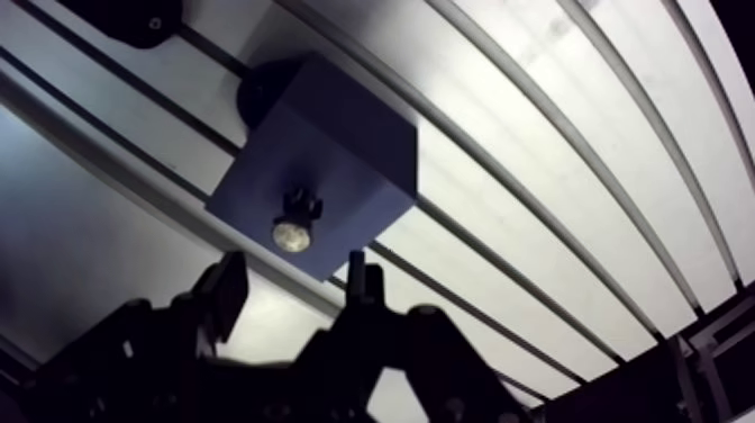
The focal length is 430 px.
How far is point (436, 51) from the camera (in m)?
0.212
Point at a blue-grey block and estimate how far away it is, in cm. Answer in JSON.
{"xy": [331, 144], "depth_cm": 17.5}
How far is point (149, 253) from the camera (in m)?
0.317
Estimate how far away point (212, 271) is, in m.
0.158
